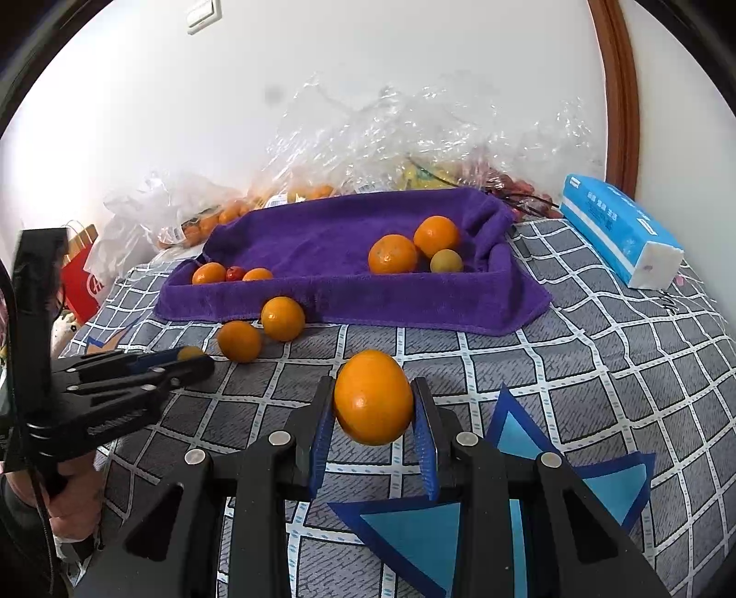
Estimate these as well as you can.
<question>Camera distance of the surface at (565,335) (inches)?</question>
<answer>6.4 inches.</answer>
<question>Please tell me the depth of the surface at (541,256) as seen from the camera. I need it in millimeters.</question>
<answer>249 millimeters.</answer>
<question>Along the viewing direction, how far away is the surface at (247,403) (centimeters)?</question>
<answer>16.8 centimeters.</answer>
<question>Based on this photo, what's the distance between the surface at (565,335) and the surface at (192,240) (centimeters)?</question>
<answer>56.8 centimeters.</answer>
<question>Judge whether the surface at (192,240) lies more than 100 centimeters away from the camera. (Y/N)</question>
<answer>N.</answer>
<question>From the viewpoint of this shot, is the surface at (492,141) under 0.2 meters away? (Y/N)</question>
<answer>N.</answer>
